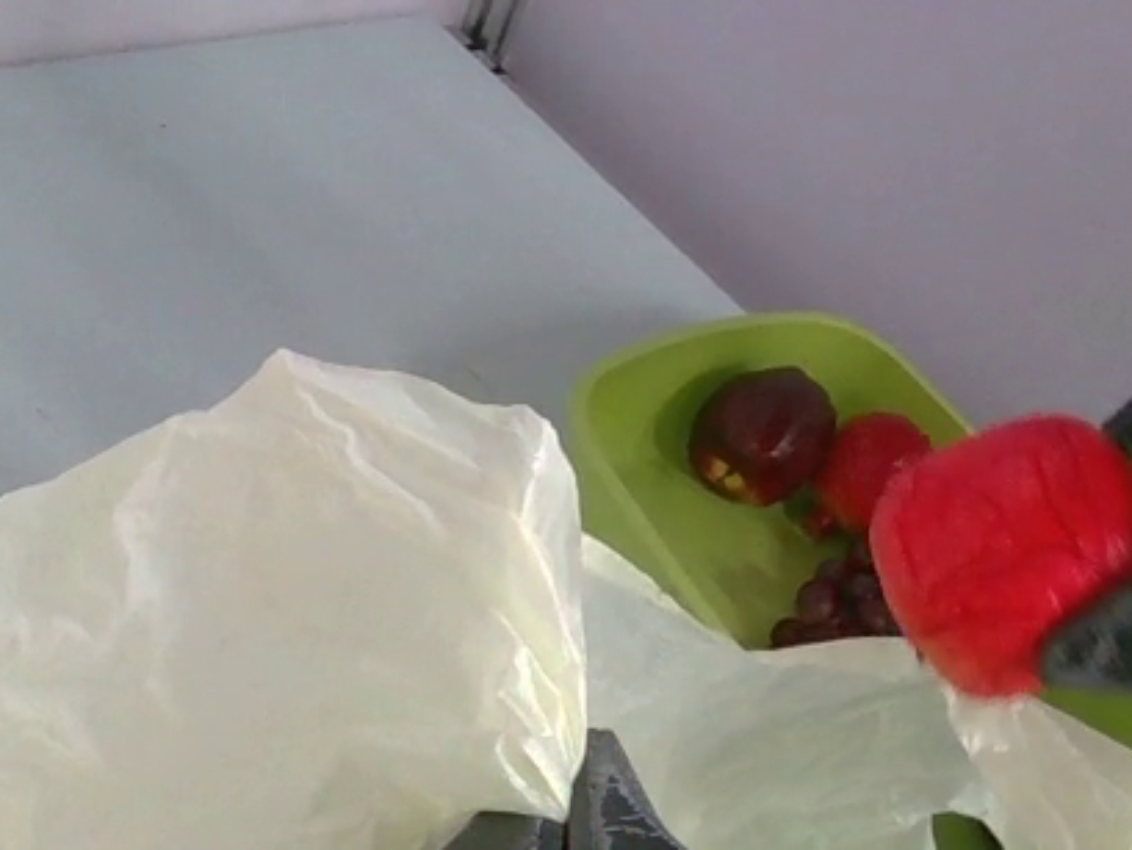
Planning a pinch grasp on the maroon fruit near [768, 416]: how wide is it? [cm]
roughly 8.5 cm
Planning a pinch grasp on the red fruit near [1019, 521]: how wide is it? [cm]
roughly 6.6 cm
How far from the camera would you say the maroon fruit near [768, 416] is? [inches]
Roughly 26.5 in.
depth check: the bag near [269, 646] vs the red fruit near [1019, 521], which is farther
Farther: the red fruit
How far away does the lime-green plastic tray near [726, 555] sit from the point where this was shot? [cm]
Looks like 68.7 cm.
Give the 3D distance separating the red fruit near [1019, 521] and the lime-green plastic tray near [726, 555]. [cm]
roughly 41.7 cm
